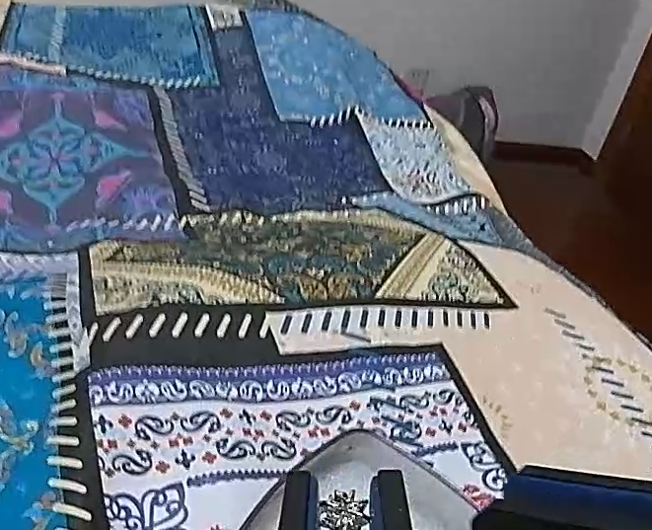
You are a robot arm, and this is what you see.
Please report the distance between the lens and point (x=507, y=42). (in cm)
The distance from the camera to point (x=507, y=42) is 174 cm.
depth from camera for point (x=254, y=285)
(in cm)
The estimated depth of point (x=254, y=285) from the camera is 30 cm.
Which is farther out, point (x=138, y=226) or point (x=492, y=208)?
Ranking point (x=138, y=226) and point (x=492, y=208) by depth, the farther comes out as point (x=492, y=208).
